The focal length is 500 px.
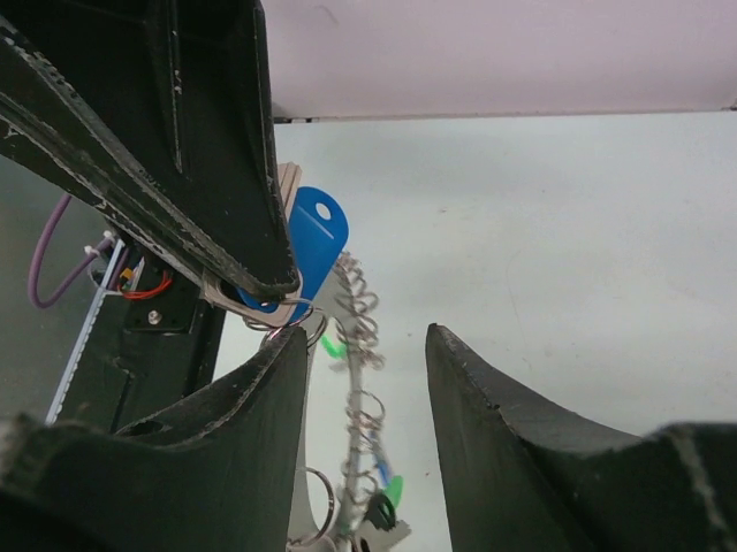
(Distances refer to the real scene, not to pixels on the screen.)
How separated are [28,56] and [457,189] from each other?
21.82 inches

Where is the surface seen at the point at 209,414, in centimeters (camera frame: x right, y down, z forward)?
(-2.6, 2.2, 7.9)

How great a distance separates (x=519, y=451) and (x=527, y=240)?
53.4cm

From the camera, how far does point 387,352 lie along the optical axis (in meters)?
0.494

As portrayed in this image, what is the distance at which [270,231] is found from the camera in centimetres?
12.1

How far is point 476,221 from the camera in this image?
0.585m

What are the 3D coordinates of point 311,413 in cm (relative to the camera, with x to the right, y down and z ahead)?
(-5.3, 12.9, 46.3)

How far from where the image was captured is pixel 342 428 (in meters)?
0.453

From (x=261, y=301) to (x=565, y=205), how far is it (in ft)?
1.794

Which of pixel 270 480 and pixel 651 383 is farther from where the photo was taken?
pixel 651 383

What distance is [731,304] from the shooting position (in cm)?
50.4

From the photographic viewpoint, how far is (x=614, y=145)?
64.5 cm

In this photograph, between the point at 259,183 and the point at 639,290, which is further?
the point at 639,290

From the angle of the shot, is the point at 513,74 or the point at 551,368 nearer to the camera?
the point at 551,368

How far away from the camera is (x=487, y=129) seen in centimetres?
67.7

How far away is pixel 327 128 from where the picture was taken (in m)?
0.697

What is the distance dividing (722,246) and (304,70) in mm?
579
